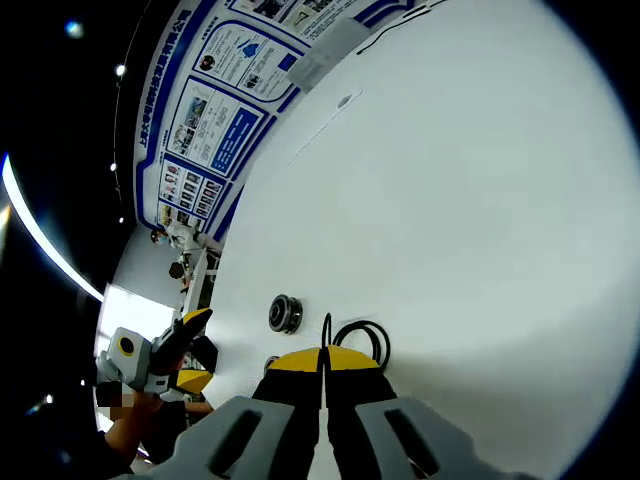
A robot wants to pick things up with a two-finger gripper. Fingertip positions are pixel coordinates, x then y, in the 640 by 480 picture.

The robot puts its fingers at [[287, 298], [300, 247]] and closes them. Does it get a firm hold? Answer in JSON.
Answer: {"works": false, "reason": "finger_hits_object"}

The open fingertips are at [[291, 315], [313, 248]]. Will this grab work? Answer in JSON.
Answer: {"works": false, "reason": "finger_hits_object"}

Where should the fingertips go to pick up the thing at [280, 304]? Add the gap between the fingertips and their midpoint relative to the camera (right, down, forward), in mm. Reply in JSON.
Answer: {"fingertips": [[283, 342], [295, 287]], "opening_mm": 62, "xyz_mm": [-38, 72, 218]}

